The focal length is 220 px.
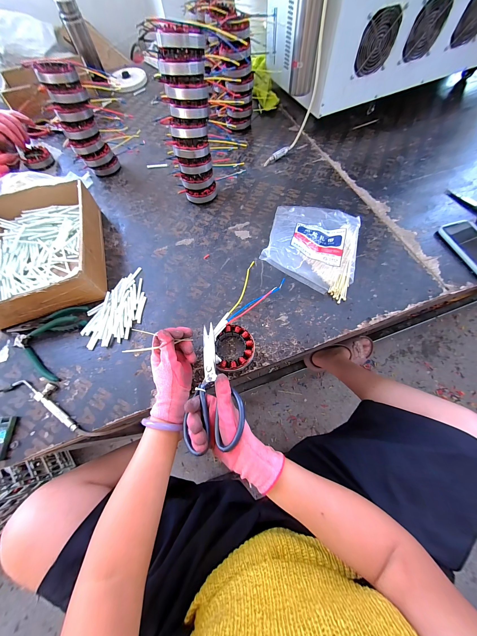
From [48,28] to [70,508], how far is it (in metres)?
1.728

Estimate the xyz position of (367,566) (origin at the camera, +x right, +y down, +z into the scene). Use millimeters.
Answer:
(154, 296, 259)

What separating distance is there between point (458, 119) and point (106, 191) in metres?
1.160

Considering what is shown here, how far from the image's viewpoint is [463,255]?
47.3cm

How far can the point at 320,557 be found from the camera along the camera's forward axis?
0.304 metres

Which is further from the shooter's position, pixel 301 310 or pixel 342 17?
pixel 342 17

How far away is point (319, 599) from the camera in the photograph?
23.0cm

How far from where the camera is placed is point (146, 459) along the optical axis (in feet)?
1.007

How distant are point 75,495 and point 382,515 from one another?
1.513ft

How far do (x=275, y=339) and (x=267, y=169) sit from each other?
537mm

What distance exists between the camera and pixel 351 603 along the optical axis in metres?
0.226

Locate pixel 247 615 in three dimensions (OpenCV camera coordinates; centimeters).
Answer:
(1.0, 31.3, 22.9)

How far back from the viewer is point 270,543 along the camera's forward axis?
321 mm

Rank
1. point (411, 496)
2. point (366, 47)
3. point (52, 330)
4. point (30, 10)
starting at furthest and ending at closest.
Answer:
1. point (30, 10)
2. point (366, 47)
3. point (52, 330)
4. point (411, 496)

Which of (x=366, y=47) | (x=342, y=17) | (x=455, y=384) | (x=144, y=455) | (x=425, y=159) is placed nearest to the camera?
(x=144, y=455)

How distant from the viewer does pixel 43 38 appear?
0.901 meters

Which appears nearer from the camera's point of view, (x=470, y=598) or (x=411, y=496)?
(x=411, y=496)

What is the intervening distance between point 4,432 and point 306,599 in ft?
1.653

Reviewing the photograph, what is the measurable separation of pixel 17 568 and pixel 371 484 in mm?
539

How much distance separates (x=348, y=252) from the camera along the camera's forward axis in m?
0.494

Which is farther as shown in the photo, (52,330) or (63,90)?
(63,90)

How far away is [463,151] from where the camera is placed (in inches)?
25.80

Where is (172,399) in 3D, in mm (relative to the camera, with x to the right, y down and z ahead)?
(-104, 128, 343)
